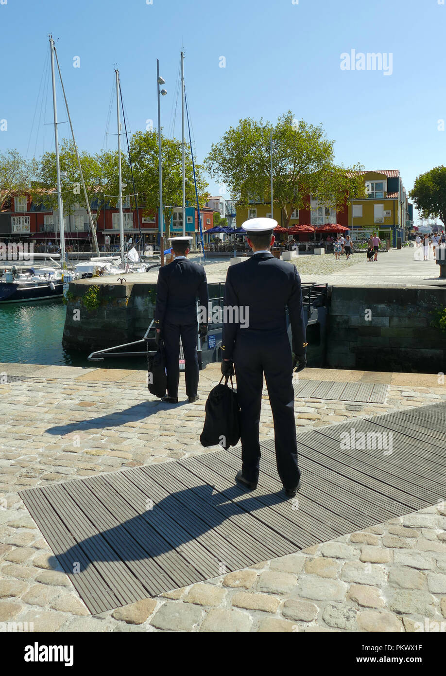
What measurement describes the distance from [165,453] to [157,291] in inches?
81.6

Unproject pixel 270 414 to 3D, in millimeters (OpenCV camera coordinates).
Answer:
(531, 858, 6598)

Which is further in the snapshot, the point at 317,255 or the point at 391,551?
the point at 317,255

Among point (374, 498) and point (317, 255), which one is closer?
point (374, 498)

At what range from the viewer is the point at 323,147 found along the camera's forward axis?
55.9m

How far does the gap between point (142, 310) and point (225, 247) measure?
1402 inches

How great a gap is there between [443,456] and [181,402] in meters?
3.17

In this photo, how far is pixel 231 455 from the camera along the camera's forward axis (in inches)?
217

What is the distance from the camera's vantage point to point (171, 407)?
7027 mm

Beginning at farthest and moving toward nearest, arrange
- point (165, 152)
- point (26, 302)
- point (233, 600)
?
point (165, 152) → point (26, 302) → point (233, 600)

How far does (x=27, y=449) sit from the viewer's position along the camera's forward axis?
223 inches

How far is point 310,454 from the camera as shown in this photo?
213 inches

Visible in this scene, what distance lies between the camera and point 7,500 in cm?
459

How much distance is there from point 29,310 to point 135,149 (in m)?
35.9

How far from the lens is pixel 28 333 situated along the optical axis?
23344 mm

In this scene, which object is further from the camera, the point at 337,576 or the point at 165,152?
the point at 165,152

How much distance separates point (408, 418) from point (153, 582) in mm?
3824

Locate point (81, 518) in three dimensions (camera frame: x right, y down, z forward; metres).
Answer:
(-1.04, 1.32, 4.30)

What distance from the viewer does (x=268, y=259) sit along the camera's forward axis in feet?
14.3

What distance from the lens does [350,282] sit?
60.0 ft

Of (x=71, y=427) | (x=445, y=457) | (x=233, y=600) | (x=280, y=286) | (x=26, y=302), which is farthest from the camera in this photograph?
(x=26, y=302)

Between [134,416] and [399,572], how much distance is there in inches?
150
